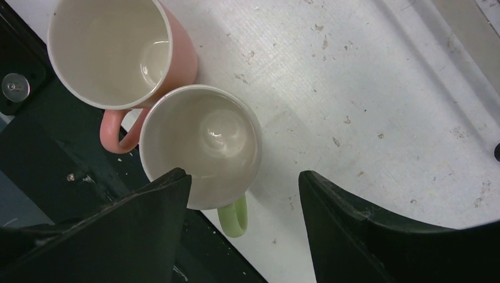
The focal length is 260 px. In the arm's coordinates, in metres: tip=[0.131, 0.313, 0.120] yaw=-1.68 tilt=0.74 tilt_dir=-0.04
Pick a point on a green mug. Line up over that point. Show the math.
Green mug: at (200, 138)
Where the gripper would land: (250, 148)
Gap right in the image ≈ -0.047 m
Gap up in the image ≈ 0.008 m
Image right, in the arm's axes = (cos(yaw), sin(yaw)) = (cos(-1.68), sin(-1.68)) = (-0.109, -0.994)
Image up, in the arm's axes = (-sin(yaw), cos(yaw)) = (0.994, -0.109)
Move = gap right × image right + gap up × image up = -0.047 × (-0.109, -0.994) + 0.008 × (0.994, -0.109) = (0.013, 0.046) m
New position = tip + move = (0.131, 0.313) + (0.013, 0.046) = (0.144, 0.359) m
Length of the move = √(0.013² + 0.046²) = 0.048 m
Already lined up (within 0.02 m)? 0.048 ≥ 0.02, so no
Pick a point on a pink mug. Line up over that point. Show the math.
Pink mug: at (124, 59)
Where the gripper would land: (250, 148)
Gap right in the image ≈ -0.111 m
Gap up in the image ≈ 0.079 m
Image right, in the arm's axes = (cos(yaw), sin(yaw)) = (cos(-1.68), sin(-1.68)) = (-0.109, -0.994)
Image up, in the arm's axes = (-sin(yaw), cos(yaw)) = (0.994, -0.109)
Move = gap right × image right + gap up × image up = -0.111 × (-0.109, -0.994) + 0.079 × (0.994, -0.109) = (0.091, 0.102) m
New position = tip + move = (0.131, 0.313) + (0.091, 0.102) = (0.222, 0.415) m
Length of the move = √(0.091² + 0.102²) = 0.137 m
Already lined up (within 0.02 m)? 0.137 ≥ 0.02, so no
